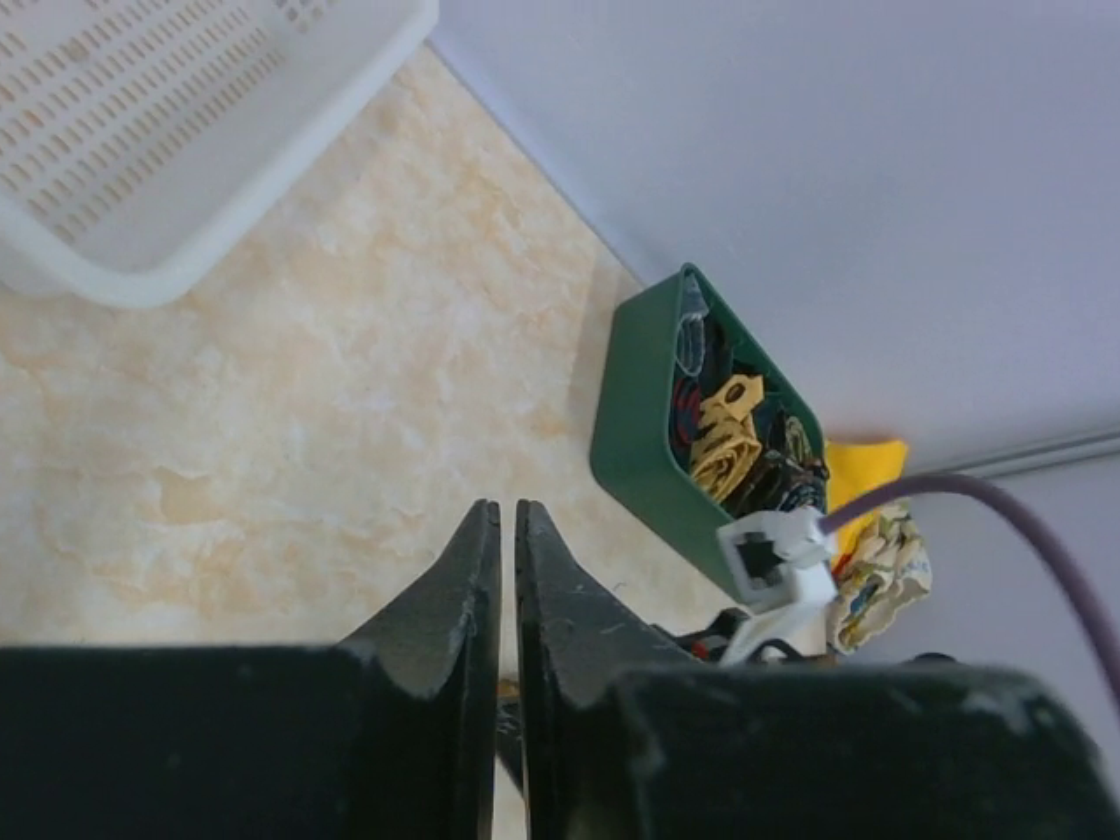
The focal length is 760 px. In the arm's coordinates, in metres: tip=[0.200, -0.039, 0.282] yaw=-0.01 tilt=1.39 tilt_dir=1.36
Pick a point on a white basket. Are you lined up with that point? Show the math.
White basket: at (90, 132)
Where the gripper would land if it went straight down: (38, 648)
Gap right in the image ≈ -0.041 m, ignoring height (the point only appears right of the landing spot because of the viewpoint)
Gap up in the image ≈ 0.256 m
Image right, in the arm's axes = (cos(yaw), sin(yaw)) = (cos(-0.01), sin(-0.01)) = (1.000, -0.010)
Image up, in the arm's axes = (-sin(yaw), cos(yaw)) = (0.010, 1.000)
Move = gap right × image right + gap up × image up = -0.041 × (1.000, -0.010) + 0.256 × (0.010, 1.000) = (-0.038, 0.256) m
New position = tip + move = (0.200, -0.039) + (-0.038, 0.256) = (0.162, 0.217) m
Length of the move = √((-0.038)² + 0.256²) = 0.259 m
Lined up (within 0.02 m)? 0.259 ≥ 0.02, so no
